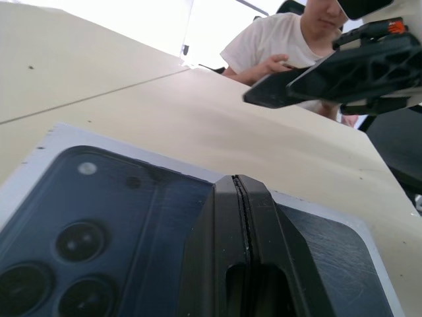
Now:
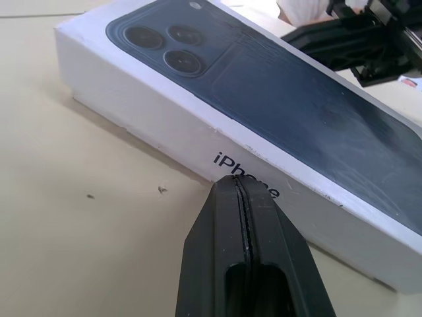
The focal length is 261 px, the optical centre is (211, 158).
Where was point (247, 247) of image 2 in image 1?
on the gripper
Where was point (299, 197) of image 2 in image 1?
out of view
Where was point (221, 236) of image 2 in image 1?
on the gripper
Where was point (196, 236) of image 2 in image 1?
on the gripper
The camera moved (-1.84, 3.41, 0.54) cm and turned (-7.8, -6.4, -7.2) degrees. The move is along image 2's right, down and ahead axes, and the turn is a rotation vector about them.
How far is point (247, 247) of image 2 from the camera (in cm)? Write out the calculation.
Same point in image 1: it moves with the camera, so can't triangulate
Estimated depth ≈ 5.9 cm
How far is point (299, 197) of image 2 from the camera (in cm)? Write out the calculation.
Same point in image 1: out of view, so can't triangulate
Estimated depth ≈ 9.3 cm
